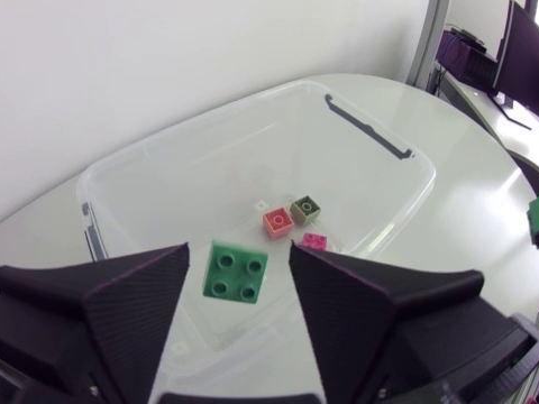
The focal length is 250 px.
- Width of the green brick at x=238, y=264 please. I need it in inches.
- roughly 1.1 in
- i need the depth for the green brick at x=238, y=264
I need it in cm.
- About 12.1 cm from the camera.
